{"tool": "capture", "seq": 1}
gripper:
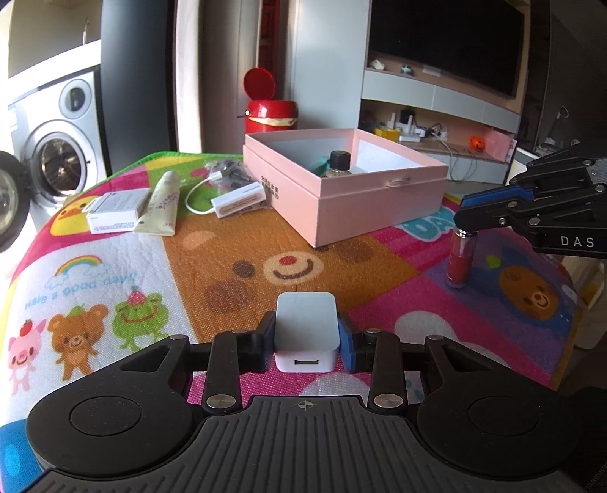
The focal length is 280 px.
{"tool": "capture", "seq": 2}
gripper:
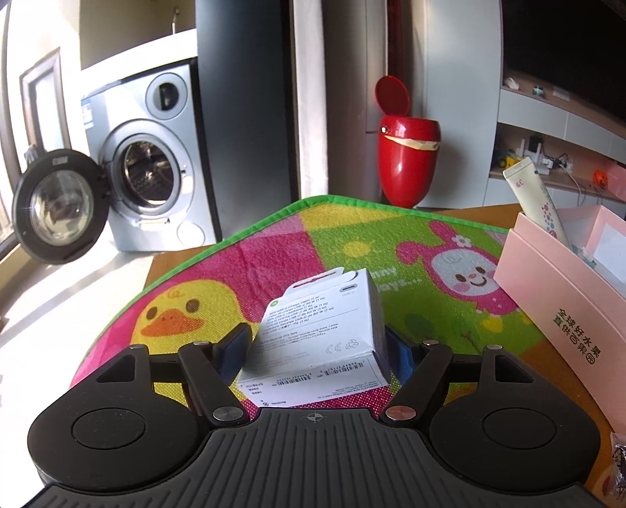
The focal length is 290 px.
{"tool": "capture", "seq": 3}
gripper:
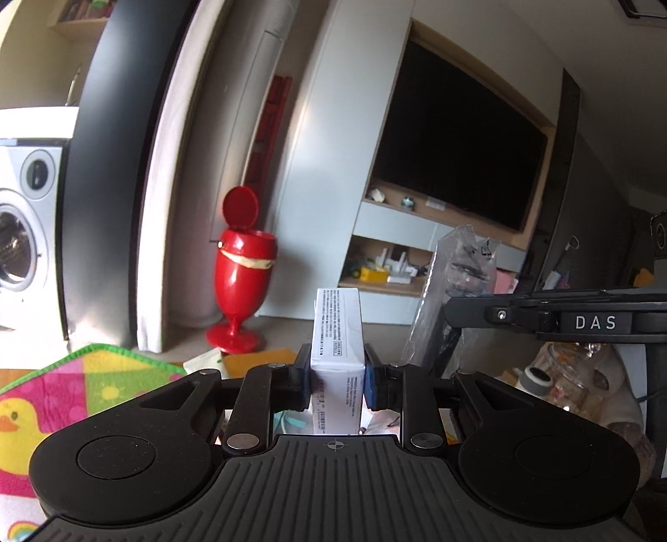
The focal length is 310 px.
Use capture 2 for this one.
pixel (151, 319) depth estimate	19.6 centimeters
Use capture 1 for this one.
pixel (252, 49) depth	119.2 centimeters
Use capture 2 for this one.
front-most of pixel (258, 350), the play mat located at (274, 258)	pixel (258, 350)
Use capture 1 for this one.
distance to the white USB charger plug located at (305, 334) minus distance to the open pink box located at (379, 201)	-15.0 centimeters
